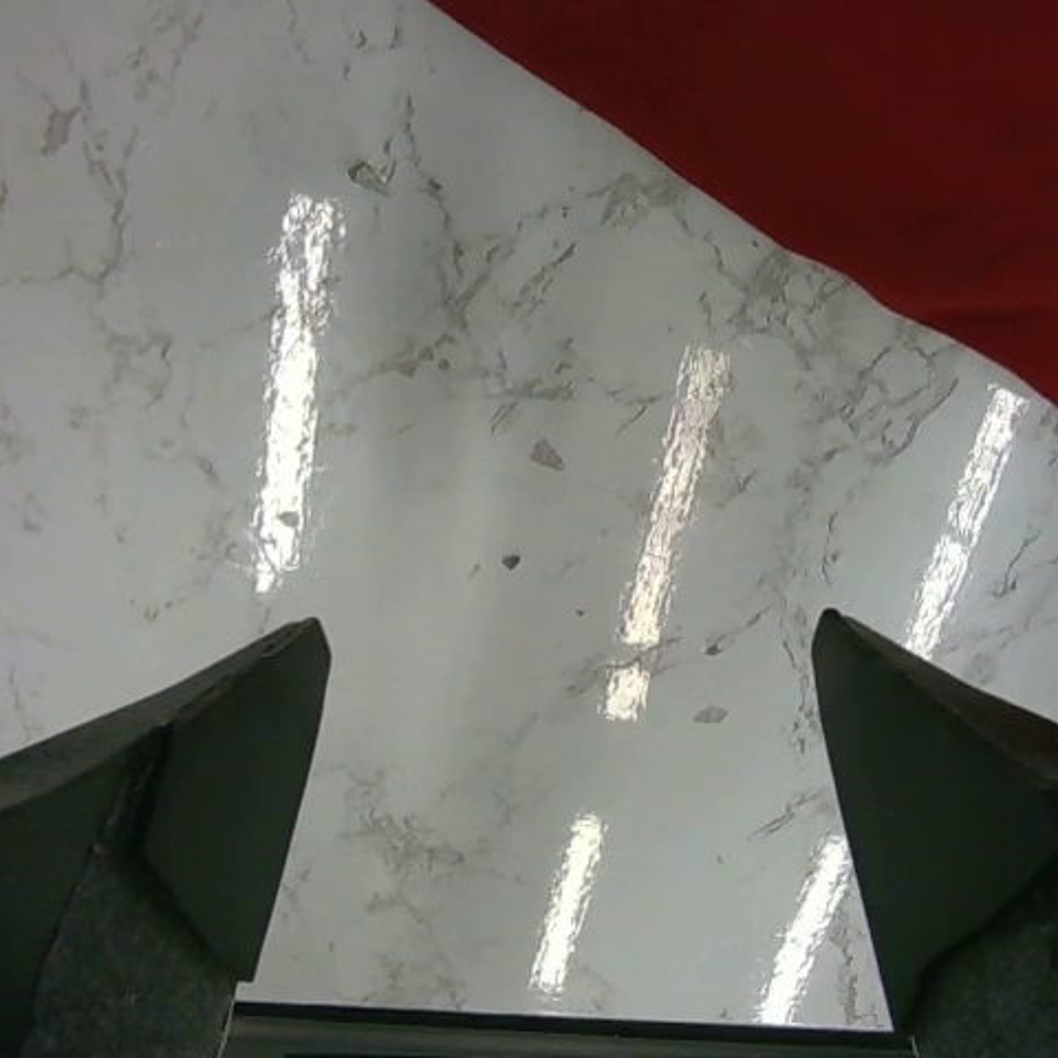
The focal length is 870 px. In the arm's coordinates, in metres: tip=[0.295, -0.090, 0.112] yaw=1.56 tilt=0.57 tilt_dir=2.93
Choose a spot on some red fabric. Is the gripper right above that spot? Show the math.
Red fabric: at (1034, 175)
Spot straight below the gripper: (523, 481)
Gap right in the image: about 0.137 m
Gap up in the image: about 0.082 m
Image right, in the arm's axes = (cos(yaw), sin(yaw)) = (cos(1.56), sin(1.56)) = (0.011, 1.000)
Image up, in the arm's axes = (-sin(yaw), cos(yaw)) = (-1.000, 0.011)
Move = gap right * image right + gap up * image up = 0.137 * (0.011, 1.000) + 0.082 * (-1.000, 0.011) = (-0.080, 0.138) m
New position = tip + move = (0.295, -0.090) + (-0.080, 0.138) = (0.215, 0.048) m
Length of the move = sqrt((-0.080)^2 + 0.138^2) = 0.160 m
Lined up (within 0.02 m)? 0.160 >= 0.02, so no
